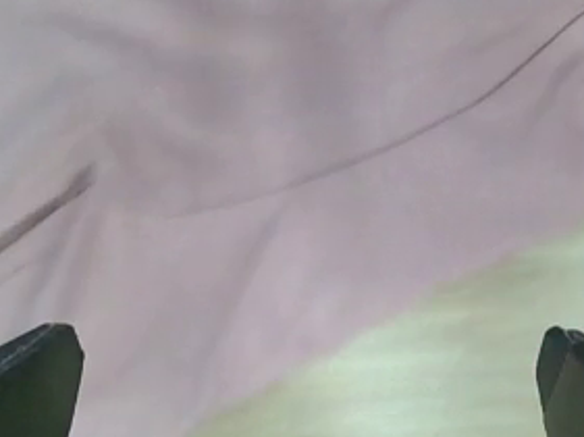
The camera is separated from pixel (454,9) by 29.8 cm.
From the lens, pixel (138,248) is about 31.8 cm away.
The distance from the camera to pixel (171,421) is 32.9 cm.
